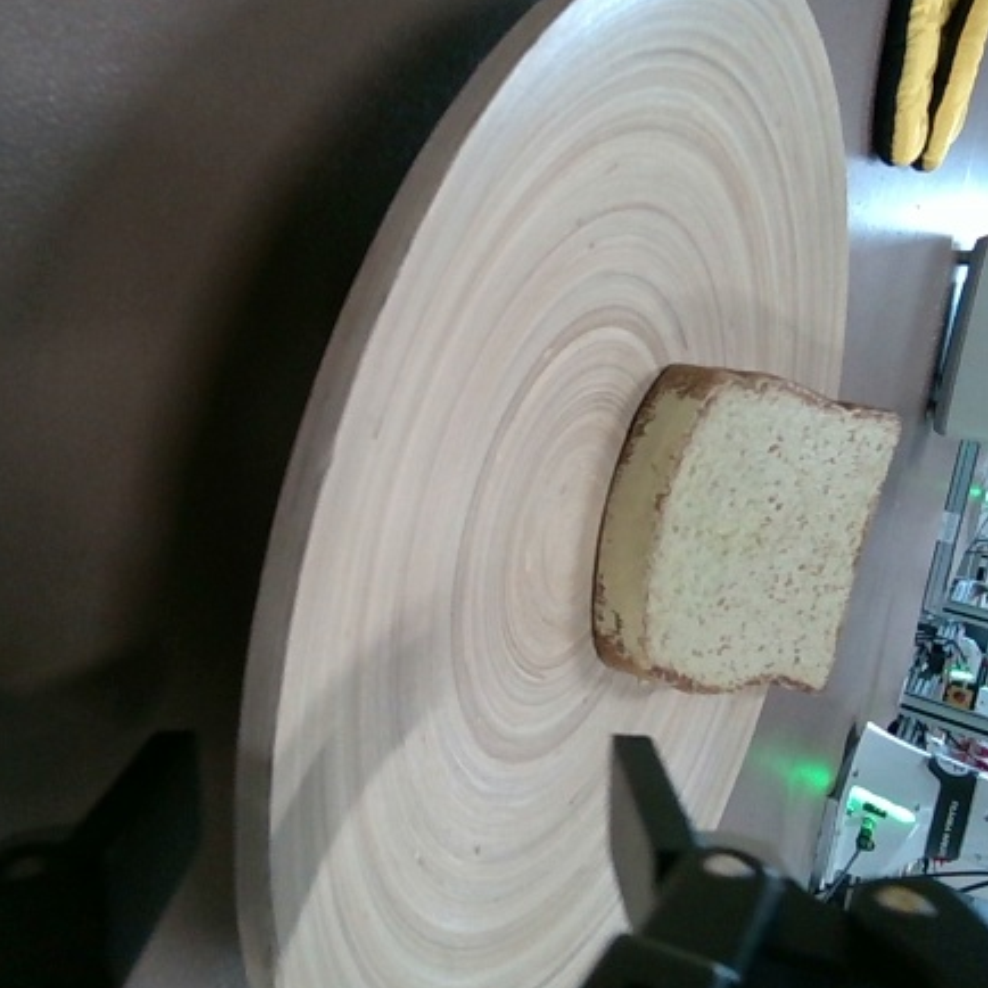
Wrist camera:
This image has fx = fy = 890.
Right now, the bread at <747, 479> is seventeen centimetres from the gripper tips.
